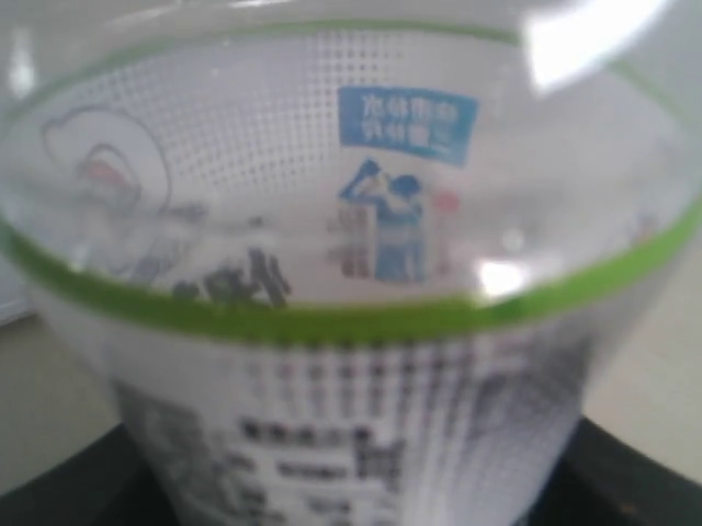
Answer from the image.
Q1. Estimate depth: point (622, 369). Use centimeters. Leave out the unit.
A1. 22.8

Q2. depth from camera for point (675, 436)
Use centimeters. Leave out the unit.
A2. 20.5

Q3. Is the gap between the camera and point (660, 351) smaller than 30 cm?
A3. Yes

